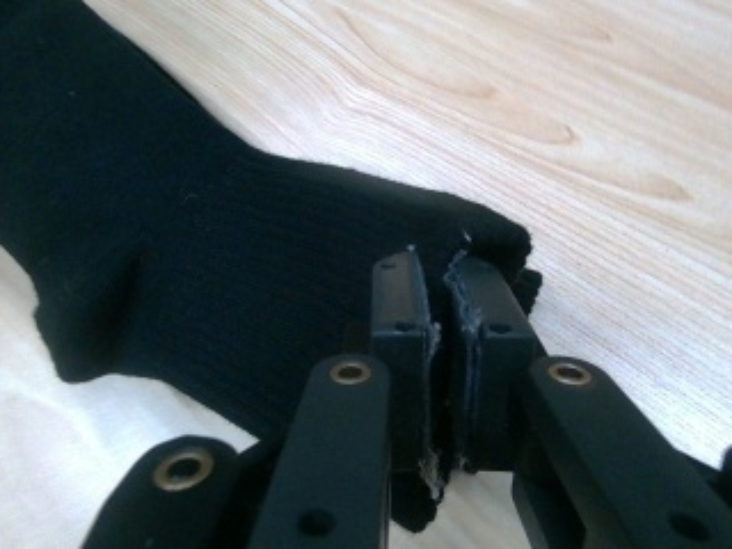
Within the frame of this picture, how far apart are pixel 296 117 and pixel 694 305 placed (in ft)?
0.590

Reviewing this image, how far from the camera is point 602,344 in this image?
0.171 meters

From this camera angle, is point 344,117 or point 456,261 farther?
point 344,117

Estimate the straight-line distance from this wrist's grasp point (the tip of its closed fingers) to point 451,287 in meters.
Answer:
0.021

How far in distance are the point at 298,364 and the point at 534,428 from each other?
0.098 m

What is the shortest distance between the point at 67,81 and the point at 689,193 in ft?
0.912

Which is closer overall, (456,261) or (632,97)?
(456,261)

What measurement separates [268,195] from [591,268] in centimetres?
12.5

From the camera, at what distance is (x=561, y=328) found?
0.575 feet

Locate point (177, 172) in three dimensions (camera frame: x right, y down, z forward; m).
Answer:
(-0.079, -0.043, 0.211)

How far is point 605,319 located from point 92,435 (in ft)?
0.607

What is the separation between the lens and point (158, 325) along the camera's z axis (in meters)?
0.181

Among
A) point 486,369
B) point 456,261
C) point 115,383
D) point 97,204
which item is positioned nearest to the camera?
point 486,369

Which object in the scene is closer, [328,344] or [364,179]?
[328,344]

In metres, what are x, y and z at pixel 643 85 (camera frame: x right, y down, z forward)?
(0.125, -0.085, 0.219)

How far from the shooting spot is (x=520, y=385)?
72 millimetres

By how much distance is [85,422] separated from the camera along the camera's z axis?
177mm

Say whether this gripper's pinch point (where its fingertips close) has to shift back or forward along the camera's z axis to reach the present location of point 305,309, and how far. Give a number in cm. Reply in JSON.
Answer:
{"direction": "forward", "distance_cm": 5.1}

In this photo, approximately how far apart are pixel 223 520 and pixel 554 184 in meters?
0.185

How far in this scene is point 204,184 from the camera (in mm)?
207

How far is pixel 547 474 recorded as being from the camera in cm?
6.7

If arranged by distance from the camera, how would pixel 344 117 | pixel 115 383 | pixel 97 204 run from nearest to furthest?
pixel 115 383
pixel 97 204
pixel 344 117

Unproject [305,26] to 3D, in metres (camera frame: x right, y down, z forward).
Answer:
(-0.031, -0.128, 0.255)

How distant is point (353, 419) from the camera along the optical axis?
6.3 cm

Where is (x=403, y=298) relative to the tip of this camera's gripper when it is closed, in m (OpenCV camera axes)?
(-0.006, -0.002, -0.027)

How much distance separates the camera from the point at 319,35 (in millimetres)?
252

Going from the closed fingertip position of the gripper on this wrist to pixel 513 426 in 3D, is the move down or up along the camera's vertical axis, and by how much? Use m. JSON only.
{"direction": "down", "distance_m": 0.017}
